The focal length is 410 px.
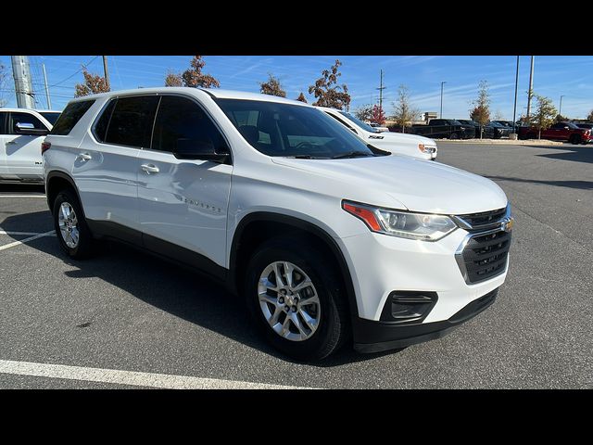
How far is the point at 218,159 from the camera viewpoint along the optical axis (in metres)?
3.08

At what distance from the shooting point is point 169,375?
2.68 m

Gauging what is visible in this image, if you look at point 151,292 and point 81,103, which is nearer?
point 151,292

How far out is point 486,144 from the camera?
33.1 metres

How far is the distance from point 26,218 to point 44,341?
479cm

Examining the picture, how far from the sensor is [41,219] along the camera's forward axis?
6.91 meters

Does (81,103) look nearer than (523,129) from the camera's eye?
Yes

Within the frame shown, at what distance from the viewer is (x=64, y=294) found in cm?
396

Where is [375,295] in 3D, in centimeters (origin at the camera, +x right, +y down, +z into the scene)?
(46, 42, 241)

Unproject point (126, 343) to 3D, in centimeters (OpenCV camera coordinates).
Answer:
(-127, 90, 309)

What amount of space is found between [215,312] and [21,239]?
151 inches

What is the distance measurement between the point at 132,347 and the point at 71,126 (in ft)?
10.1

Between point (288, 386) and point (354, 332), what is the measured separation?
54 cm

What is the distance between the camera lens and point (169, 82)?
31094 millimetres

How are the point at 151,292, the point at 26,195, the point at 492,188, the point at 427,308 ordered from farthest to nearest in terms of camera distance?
the point at 26,195, the point at 151,292, the point at 492,188, the point at 427,308

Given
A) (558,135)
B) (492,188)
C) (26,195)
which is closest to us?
(492,188)

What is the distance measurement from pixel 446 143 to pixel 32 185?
3089 cm

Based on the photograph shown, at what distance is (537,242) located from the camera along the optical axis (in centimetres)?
566

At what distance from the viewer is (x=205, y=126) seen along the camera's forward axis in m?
3.41

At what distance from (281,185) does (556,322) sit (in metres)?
2.58

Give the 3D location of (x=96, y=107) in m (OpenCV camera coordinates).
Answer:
(-2.23, -1.29, 4.61)

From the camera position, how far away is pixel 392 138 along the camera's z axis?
10.2 m

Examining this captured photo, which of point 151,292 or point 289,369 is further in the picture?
point 151,292
